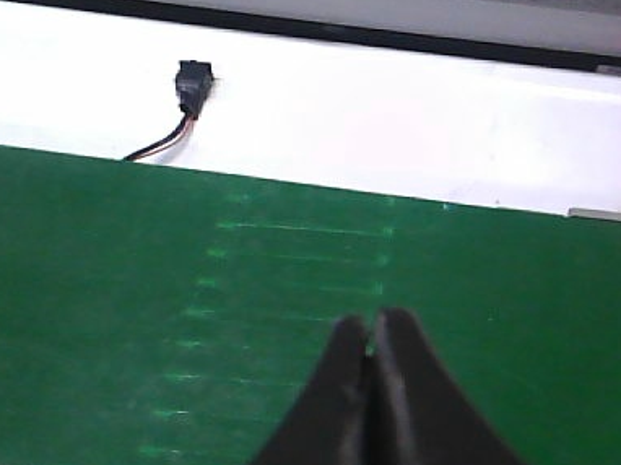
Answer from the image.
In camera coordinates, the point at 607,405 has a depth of 30.8 centimeters.
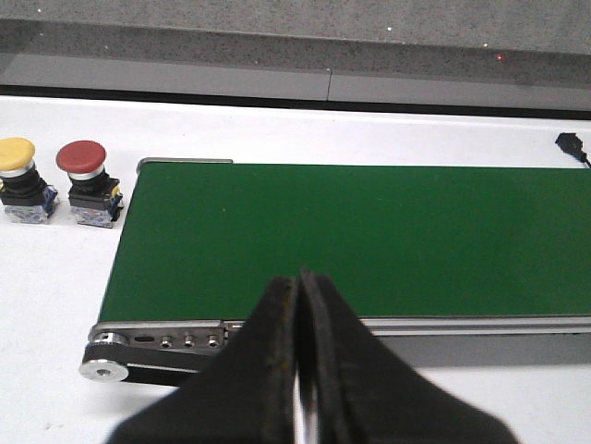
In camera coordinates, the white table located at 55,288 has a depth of 37.3 centimeters.
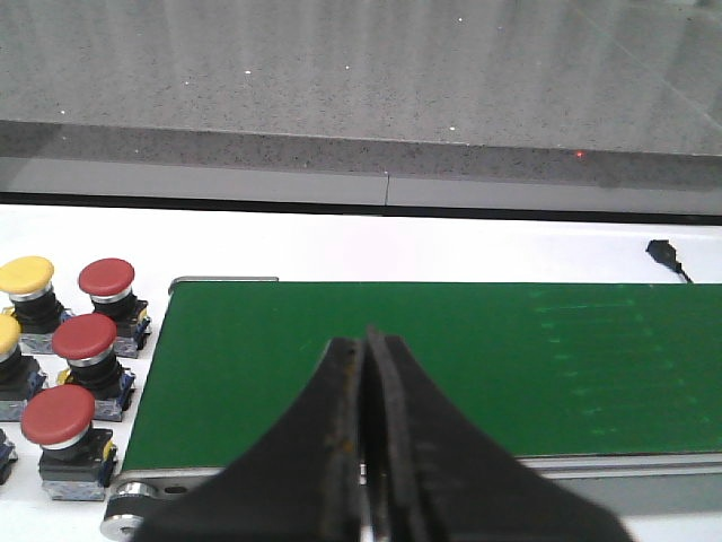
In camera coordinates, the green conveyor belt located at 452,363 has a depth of 37.1 centimeters.
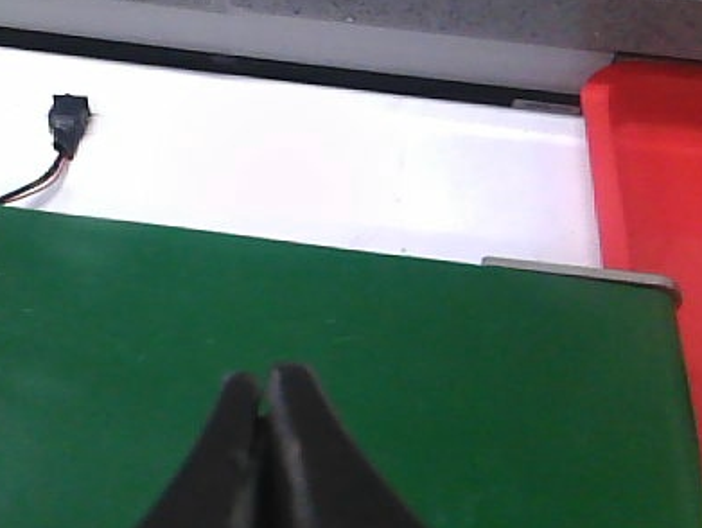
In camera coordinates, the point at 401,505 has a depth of 8.1 centimeters.
